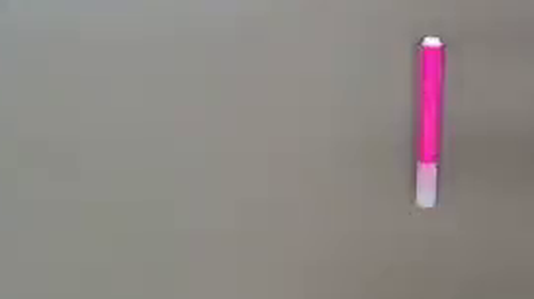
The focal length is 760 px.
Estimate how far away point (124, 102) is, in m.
0.590
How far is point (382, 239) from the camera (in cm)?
61.3
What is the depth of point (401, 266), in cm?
61.8
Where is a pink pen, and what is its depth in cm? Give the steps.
Position in the image: (427, 122)
Edge pixels: (427, 208), (432, 38)
Apparent span = √((432 - 427)² + (208 - 38)²) = 170 px
Actual span ≈ 13.4 cm
Depth = focal length × actual span / apparent span = 760 × 13.4 / 170 = 59.9 cm
